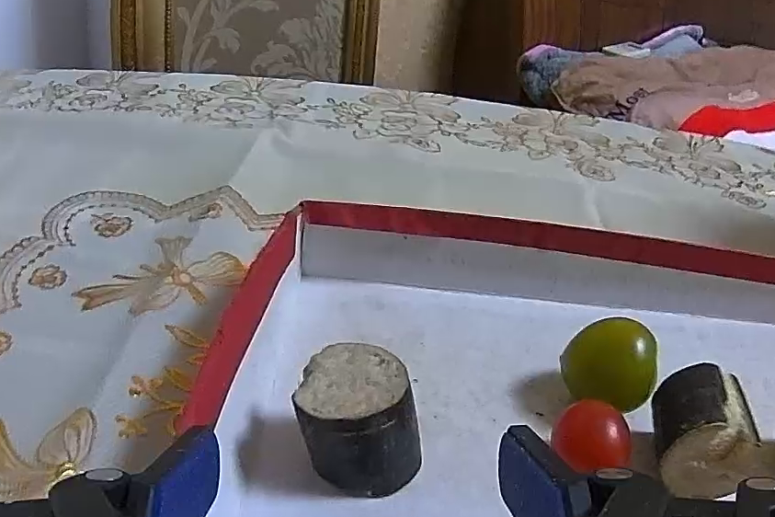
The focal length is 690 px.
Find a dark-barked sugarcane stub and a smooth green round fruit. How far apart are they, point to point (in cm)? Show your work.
Dark-barked sugarcane stub: pixel (357, 422), depth ≈ 18.0 cm
Smooth green round fruit: pixel (609, 364), depth ≈ 22.2 cm
Offset across the image ≈ 8.6 cm
Depth offset = 22.2 - 18.0 = 4.2 cm
Straight-line distance = √(offset across the image² + depth offset²) = √(8.6² + 4.2²) = 9.6 cm
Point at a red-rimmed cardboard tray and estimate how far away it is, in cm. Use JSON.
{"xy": [598, 236], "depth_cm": 28.5}
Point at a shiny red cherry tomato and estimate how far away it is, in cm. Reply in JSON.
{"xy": [589, 436], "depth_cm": 19.8}
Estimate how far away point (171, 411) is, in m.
0.21
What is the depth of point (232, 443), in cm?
19.5
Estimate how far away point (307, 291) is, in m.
0.29
